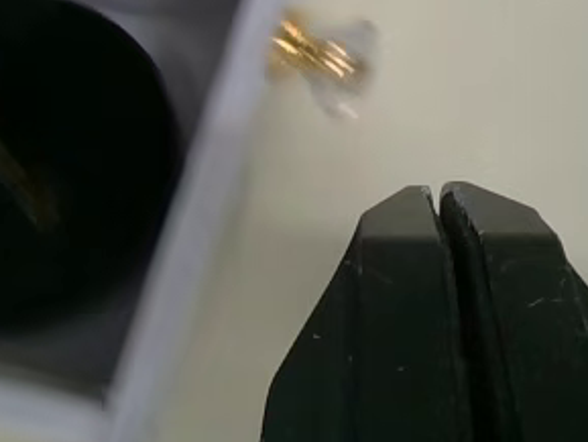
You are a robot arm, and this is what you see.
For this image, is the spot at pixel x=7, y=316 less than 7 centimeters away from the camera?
No.
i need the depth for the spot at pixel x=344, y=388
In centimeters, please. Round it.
6 centimeters.
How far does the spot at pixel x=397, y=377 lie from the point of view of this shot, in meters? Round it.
0.06 meters.
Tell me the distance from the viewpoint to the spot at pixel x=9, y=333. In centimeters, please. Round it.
12 centimeters.
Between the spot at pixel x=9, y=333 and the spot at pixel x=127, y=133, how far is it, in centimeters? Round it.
3 centimeters.
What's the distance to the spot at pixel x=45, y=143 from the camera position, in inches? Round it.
5 inches.
